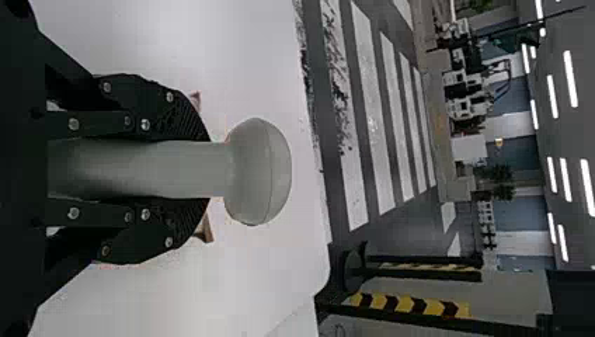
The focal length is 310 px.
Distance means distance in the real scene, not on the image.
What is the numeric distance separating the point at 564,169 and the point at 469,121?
272.8 centimetres

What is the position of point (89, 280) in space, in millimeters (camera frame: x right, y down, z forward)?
(-186, 99, 264)

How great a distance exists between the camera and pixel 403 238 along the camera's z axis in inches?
143.92

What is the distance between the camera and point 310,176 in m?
0.589

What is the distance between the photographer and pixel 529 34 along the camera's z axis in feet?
16.749

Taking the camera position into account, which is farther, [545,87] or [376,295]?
[545,87]

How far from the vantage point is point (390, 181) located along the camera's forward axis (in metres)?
3.501

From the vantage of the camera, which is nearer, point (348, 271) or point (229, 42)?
point (229, 42)

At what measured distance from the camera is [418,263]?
2489 millimetres

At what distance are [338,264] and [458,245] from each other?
21.166 feet

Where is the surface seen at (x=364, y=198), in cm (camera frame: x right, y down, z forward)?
(56.1, 28.6, 276.8)

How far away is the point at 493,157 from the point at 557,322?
13.809 metres

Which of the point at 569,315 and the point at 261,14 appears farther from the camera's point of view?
the point at 569,315

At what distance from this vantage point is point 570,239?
873.9cm

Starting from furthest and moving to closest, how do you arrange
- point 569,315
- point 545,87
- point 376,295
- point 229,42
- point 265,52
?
point 545,87 > point 376,295 > point 569,315 > point 265,52 > point 229,42

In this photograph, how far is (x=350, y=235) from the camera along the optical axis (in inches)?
96.53

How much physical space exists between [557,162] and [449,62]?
19.578 feet

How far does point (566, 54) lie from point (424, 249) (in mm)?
5781

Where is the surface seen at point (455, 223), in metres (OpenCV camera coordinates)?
(3.747, 1.391, 7.431)

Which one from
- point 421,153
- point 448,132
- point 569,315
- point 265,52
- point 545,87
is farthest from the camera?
point 545,87

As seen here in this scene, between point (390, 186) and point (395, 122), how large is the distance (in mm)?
950

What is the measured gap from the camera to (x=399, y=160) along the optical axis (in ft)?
12.832

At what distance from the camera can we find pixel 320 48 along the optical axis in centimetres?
241.2
